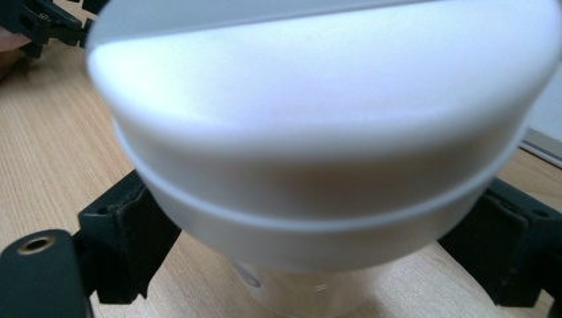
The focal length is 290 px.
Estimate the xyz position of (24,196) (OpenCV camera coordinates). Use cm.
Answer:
(-15.7, 2.3, 17.5)

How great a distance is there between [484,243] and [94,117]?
9.88 inches

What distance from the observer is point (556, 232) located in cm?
6.0

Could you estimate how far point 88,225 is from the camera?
63 mm

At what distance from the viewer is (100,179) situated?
18.1 cm

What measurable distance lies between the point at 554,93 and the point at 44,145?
1.106ft

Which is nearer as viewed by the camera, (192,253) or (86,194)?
(192,253)

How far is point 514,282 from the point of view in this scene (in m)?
0.063

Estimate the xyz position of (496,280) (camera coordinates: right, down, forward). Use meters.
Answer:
(0.050, 0.028, 0.066)

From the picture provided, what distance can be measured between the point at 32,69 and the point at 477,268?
367 mm

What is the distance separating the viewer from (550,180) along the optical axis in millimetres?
154

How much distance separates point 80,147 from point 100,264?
0.564 feet

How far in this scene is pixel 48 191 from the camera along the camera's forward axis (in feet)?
0.583

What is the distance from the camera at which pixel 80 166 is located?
0.622ft

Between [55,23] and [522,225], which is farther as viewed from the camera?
[55,23]

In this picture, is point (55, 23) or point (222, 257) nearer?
point (222, 257)

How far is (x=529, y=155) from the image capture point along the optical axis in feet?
0.541
